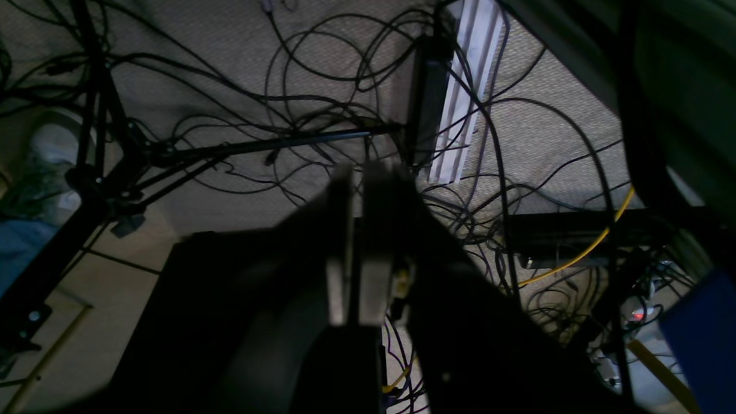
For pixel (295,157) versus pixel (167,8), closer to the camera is pixel (167,8).
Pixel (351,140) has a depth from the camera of 0.737 meters.
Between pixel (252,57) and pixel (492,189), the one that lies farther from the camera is pixel (492,189).
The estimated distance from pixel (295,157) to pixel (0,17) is 0.549 meters.
